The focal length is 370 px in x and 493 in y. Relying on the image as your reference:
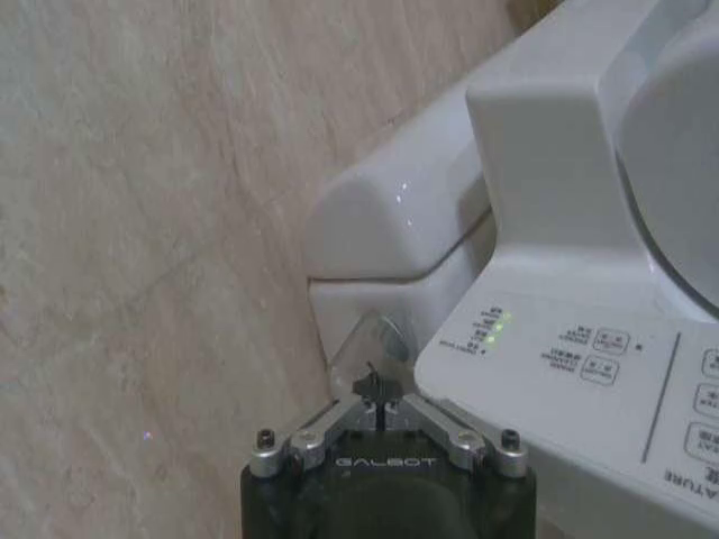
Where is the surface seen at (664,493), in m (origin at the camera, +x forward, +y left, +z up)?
(0.129, -0.108, -0.059)

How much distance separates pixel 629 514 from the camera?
13.9 cm

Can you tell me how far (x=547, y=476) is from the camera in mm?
161

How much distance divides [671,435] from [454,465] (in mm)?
90

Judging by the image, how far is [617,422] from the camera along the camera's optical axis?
0.15 m

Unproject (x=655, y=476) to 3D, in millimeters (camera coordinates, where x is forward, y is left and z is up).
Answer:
(133, -108, -56)

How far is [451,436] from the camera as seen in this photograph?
13.0cm

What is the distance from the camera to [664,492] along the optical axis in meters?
0.13

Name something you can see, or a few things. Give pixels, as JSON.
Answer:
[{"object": "flush lever", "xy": [379, 339]}]

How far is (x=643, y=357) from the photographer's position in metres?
0.17

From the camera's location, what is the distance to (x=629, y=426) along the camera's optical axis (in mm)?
148

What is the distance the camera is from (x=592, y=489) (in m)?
0.15
